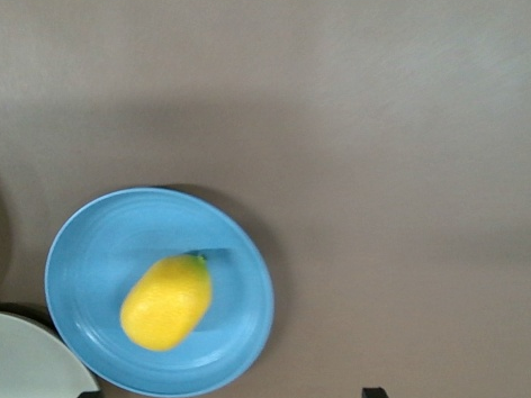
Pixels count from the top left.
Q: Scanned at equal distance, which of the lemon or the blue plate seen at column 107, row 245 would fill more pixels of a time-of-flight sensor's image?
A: the blue plate
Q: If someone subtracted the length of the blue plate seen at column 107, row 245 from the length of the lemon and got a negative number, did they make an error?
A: no
